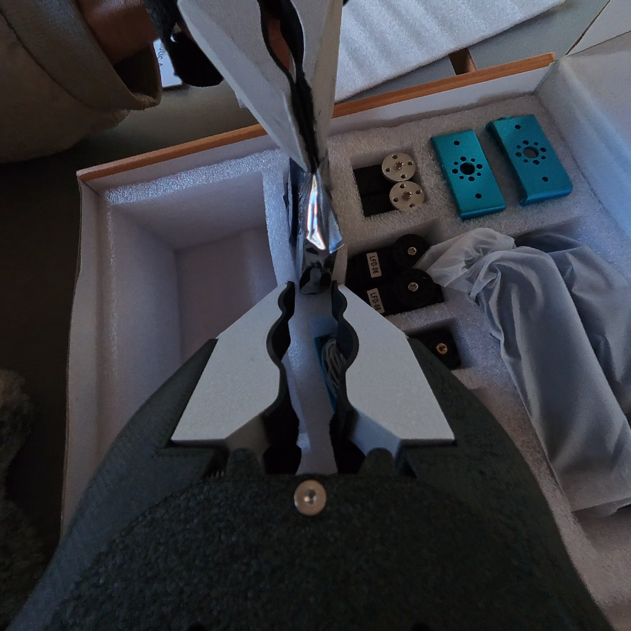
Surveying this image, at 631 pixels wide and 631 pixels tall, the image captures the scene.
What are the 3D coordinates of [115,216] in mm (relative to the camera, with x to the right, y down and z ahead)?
(-122, -60, 161)

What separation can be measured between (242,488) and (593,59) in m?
0.258

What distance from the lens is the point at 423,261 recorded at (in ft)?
0.473

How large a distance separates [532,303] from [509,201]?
62 mm

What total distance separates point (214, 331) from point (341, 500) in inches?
7.49

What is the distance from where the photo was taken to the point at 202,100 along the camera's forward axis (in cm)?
29.4

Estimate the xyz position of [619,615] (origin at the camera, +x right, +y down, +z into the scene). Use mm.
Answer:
(112, 110, 97)

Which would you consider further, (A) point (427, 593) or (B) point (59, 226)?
(B) point (59, 226)

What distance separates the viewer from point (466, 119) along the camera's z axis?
0.163 metres

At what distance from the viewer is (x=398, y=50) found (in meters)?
0.279

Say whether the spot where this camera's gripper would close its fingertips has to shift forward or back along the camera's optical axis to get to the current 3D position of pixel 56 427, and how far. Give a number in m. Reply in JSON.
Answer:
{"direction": "forward", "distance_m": 0.057}

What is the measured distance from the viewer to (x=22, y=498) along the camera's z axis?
196mm

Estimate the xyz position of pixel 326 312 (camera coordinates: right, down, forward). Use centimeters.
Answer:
(0.6, -0.2, 14.3)

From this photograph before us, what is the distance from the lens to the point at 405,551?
4.3cm

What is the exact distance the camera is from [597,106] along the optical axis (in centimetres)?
14.2

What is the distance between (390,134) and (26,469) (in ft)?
1.161

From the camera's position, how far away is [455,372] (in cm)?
12.7

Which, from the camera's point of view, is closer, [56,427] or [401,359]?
[401,359]

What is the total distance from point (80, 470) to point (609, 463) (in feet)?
0.737

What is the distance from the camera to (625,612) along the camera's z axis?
9.7 centimetres

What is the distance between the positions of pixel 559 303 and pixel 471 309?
1.47 inches

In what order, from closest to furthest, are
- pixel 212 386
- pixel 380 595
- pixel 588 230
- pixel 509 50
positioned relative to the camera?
1. pixel 380 595
2. pixel 212 386
3. pixel 588 230
4. pixel 509 50

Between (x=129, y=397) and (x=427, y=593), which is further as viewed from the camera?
(x=129, y=397)

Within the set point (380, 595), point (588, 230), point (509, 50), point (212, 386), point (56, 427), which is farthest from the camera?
point (509, 50)

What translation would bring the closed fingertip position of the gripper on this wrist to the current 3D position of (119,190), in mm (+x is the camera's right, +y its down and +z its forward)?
(-121, -63, 12)

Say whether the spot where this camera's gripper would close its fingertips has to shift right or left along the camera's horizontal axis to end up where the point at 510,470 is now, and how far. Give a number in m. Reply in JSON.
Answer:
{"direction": "right", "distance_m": 0.043}

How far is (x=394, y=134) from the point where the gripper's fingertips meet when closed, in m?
0.110
